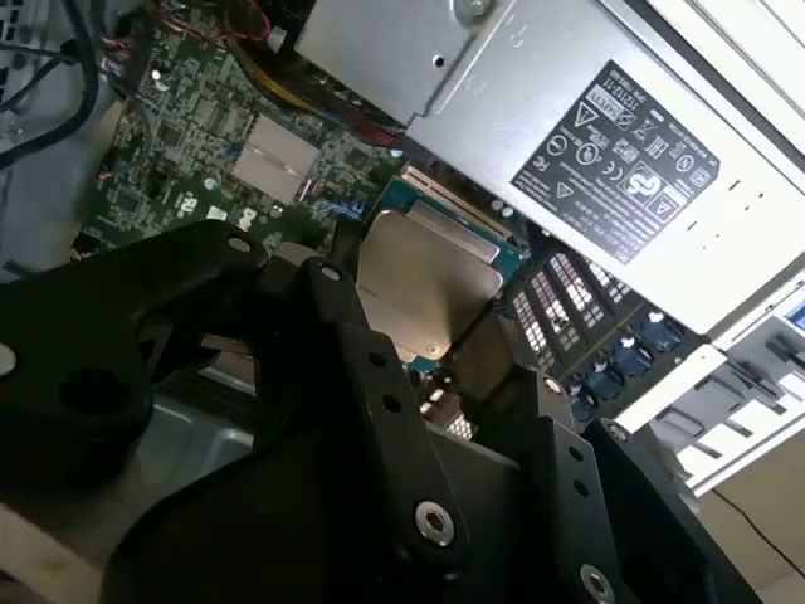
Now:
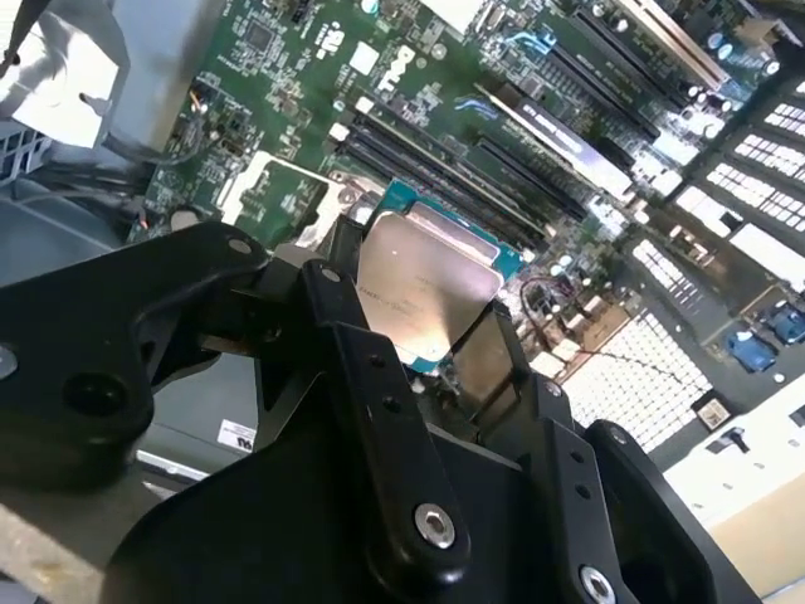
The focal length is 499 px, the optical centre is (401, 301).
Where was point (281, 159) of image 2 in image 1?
hidden
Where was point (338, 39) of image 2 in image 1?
[193, 204]
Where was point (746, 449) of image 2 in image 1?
hidden
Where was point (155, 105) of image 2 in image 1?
[55, 245]
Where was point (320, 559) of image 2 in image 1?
on the gripper
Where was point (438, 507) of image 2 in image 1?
on the gripper
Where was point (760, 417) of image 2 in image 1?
hidden
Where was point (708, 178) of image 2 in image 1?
[513, 302]
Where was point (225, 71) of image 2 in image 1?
[105, 227]
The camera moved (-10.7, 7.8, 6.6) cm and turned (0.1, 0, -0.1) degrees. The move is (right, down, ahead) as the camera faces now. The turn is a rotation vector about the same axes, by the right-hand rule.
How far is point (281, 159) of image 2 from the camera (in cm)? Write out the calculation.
Match in image 1: hidden, so can't triangulate
Depth ≈ 30.4 cm
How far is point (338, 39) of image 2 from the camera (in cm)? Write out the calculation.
Match in image 1: (193, 204)
Lens distortion: small
Without the rotation = (193, 204) rotated by (-0.1, 0, 0.1) degrees = (193, 205)
Shift in y = 205 - 39 = 166 px
Pixels from centre = 205 - 301 = -96 px
Depth = (focal length · move down - pixels from centre · move ahead) / shift = (499 · 7.8 - (-96) · 6.6) / 166 = (3892.2 - (-633.6)) / 166 = 4525.8 / 166 = 27.3 cm
